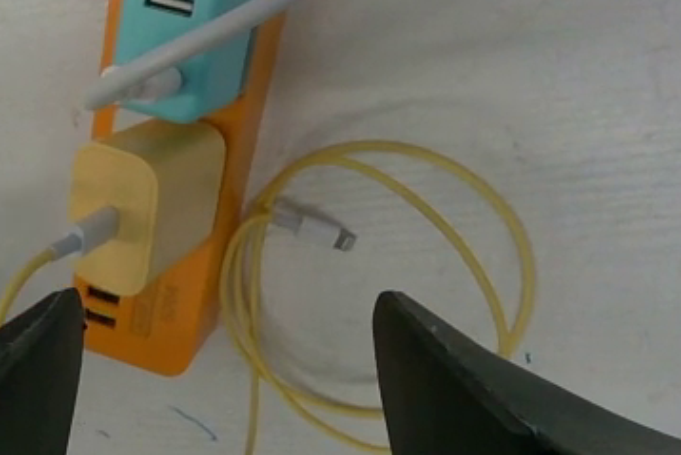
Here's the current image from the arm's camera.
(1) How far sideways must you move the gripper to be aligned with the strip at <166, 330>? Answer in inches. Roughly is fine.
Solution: 1 in to the left
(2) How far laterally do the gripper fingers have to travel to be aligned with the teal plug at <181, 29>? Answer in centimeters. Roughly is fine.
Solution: 1 cm to the left
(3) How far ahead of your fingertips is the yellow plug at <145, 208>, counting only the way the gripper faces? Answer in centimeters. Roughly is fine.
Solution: approximately 5 cm
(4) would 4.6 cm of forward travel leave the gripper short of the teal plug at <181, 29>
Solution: yes
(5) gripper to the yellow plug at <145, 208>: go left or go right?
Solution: left
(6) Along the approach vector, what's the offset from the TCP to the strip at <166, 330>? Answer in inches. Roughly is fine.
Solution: approximately 2 in
